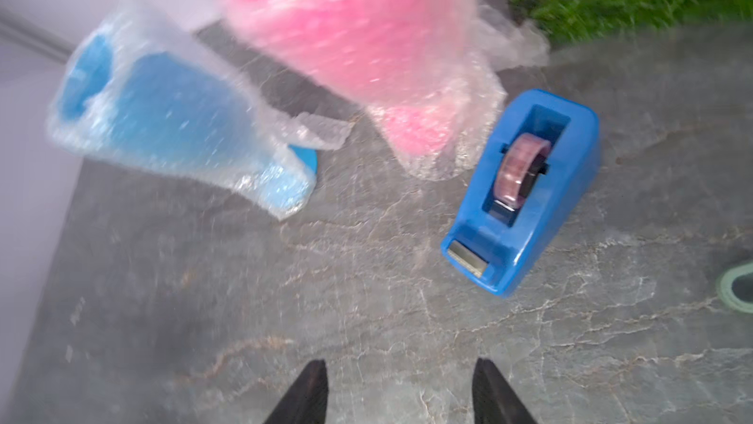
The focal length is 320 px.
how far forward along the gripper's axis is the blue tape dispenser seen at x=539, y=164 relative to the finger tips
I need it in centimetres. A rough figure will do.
Approximately 11 centimetres
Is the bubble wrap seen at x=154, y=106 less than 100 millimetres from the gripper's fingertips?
Nope
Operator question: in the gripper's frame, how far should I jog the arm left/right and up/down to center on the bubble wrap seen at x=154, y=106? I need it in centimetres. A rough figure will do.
Left 14 centimetres and up 5 centimetres
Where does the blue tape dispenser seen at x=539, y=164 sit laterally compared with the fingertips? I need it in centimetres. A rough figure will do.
Right 8 centimetres
